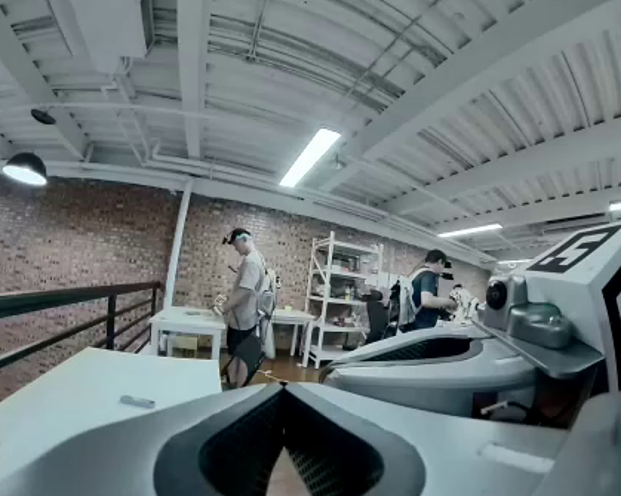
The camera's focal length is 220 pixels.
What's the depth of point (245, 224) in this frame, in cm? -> 331.6 cm
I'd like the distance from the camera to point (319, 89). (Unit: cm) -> 191.1 cm
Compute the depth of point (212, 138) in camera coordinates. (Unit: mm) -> 2665 mm
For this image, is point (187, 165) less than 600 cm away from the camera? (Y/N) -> Y
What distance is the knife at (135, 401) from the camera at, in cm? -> 41.1 cm
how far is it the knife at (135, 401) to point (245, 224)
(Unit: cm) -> 305.3 cm
